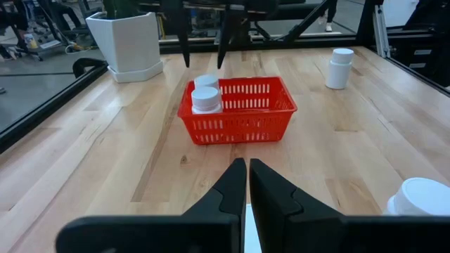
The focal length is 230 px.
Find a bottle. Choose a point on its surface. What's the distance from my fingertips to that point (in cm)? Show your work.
Where the fingertips would meet: pixel (248, 168), depth ≈ 11.0 cm
Bottle: pixel (342, 53), depth ≈ 42.2 cm
Forward = object depth − fingertip depth = 42.2 − 11.0 = 31.2 cm
Right of the fingertips ≈ 20.6 cm
Down from the fingertips ≈ -15.9 cm
Straight-line distance = √(forward² + right² + down²) = √(31.2² + 20.6² + (-15.9)²) = 40.6 cm
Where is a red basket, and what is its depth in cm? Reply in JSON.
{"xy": [258, 105], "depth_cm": 39.2}
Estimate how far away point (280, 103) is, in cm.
34.7
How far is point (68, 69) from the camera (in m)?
2.774
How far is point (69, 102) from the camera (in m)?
0.465
